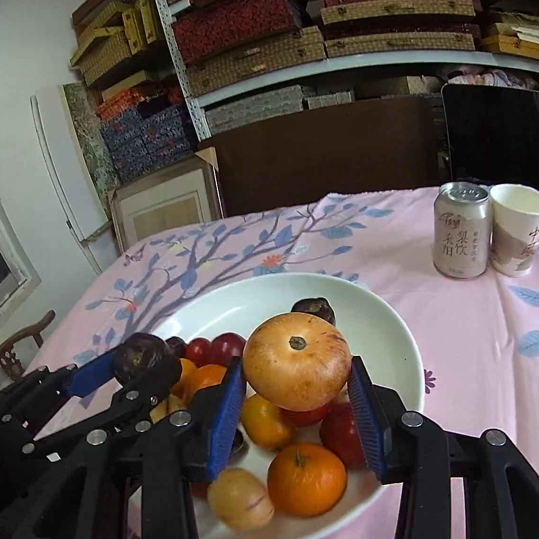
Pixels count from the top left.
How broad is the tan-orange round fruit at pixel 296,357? about 4.3 cm
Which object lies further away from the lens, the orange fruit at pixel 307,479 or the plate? the plate
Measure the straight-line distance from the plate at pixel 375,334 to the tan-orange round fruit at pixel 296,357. about 13.4 cm
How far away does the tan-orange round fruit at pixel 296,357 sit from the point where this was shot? about 10.9 cm
